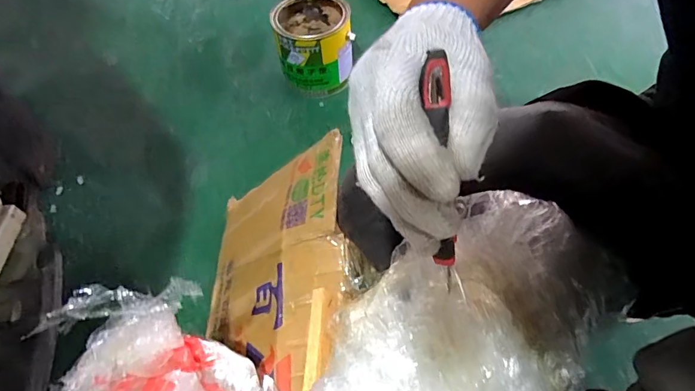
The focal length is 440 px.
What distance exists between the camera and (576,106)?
1.437ft

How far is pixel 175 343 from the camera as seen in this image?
460mm

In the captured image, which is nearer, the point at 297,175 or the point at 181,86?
the point at 297,175

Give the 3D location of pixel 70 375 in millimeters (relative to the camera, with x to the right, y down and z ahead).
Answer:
(-246, 160, 399)

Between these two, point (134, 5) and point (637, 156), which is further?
point (134, 5)

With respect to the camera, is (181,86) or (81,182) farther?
(181,86)

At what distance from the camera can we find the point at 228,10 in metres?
1.191

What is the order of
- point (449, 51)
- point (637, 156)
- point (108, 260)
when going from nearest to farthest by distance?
point (449, 51) → point (637, 156) → point (108, 260)

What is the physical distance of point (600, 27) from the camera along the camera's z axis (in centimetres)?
103.1

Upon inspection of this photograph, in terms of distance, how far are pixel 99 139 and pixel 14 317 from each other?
1.696 ft

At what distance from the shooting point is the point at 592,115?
0.421m

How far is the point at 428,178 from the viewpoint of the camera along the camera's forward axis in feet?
0.750

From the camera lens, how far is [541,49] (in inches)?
40.69

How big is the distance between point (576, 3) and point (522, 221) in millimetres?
898

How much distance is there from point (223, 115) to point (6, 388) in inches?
25.15

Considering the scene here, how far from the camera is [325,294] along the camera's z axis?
47.1cm

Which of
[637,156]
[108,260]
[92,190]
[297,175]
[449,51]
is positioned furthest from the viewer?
[92,190]

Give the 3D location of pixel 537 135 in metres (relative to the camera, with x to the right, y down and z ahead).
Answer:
(0.184, -0.058, 0.429)

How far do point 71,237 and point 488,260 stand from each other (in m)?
0.718

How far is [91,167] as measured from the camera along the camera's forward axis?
896 mm

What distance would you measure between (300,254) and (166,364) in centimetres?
18.1

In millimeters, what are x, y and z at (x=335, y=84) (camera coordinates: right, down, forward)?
(-26, -236, 943)

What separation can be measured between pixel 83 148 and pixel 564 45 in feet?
3.597
